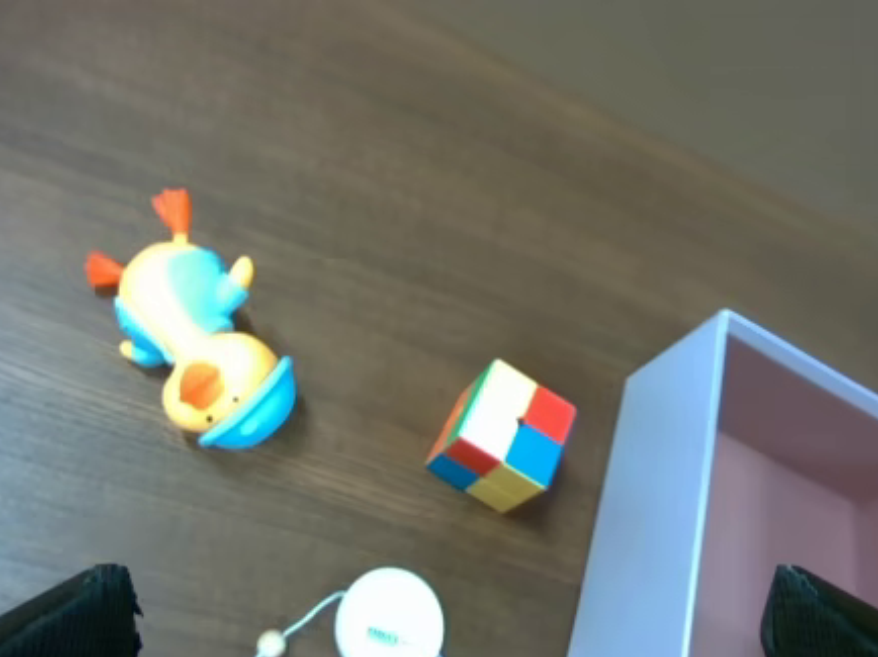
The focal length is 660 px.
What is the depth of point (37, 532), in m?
0.27
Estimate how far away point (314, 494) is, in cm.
32.0
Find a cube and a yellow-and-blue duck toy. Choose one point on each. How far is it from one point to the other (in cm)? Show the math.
Cube: at (498, 447), depth ≈ 31.1 cm
Yellow-and-blue duck toy: at (229, 387), depth ≈ 28.0 cm
Offset across the image ≈ 12.0 cm
Depth offset = 31.1 − 28.0 = 3.1 cm
Straight-line distance = √(offset across the image² + depth offset²) = √(12.0² + 3.1²) = 12.4 cm
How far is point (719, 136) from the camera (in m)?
0.55
